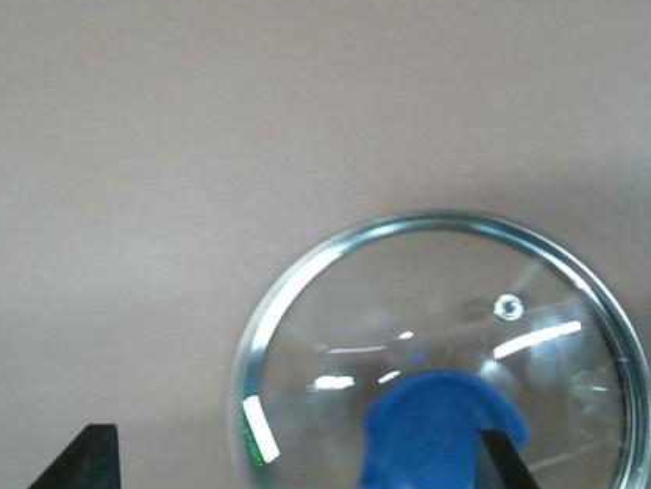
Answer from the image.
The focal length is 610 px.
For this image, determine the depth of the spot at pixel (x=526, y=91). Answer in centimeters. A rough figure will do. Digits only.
25
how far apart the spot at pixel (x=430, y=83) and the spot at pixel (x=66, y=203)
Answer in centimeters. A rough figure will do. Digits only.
17
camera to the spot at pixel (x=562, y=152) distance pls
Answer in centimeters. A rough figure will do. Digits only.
25
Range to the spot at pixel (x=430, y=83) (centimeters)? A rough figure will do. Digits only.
25
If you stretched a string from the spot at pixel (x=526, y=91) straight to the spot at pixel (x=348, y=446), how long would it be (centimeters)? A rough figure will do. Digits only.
17
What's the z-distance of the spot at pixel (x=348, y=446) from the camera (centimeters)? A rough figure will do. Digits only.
26
